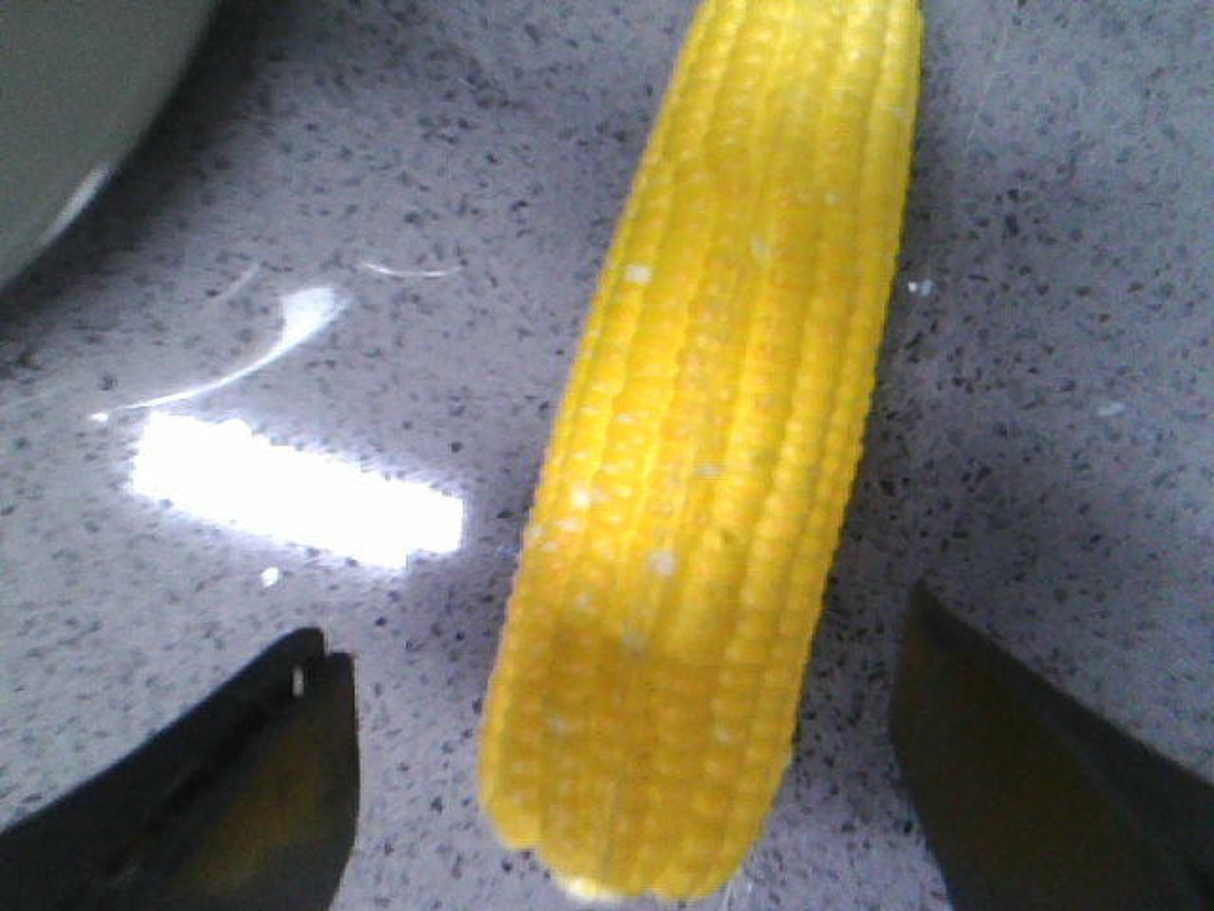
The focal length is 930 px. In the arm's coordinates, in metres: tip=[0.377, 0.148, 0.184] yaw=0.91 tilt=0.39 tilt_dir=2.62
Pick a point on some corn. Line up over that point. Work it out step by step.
Corn: at (680, 536)
Spot straight below the gripper: (632, 654)
Gap right in the picture ≈ 0.007 m
Gap up in the picture ≈ 0.017 m
Picture right, in the arm's axes = (cos(yaw), sin(yaw)) = (cos(0.91), sin(0.91)) = (0.614, 0.790)
Picture up, in the arm's axes = (-sin(yaw), cos(yaw)) = (-0.790, 0.614)
Move = gap right × picture right + gap up × picture up = 0.007 × (0.614, 0.790) + 0.017 × (-0.790, 0.614) = (-0.009, 0.016) m
New position = tip + move = (0.377, 0.148) + (-0.009, 0.016) = (0.368, 0.164) m
Length of the move = √((-0.009)² + 0.016²) = 0.018 m
Lined up before moving (within 0.02 m)? 0.018 < 0.02, so yes
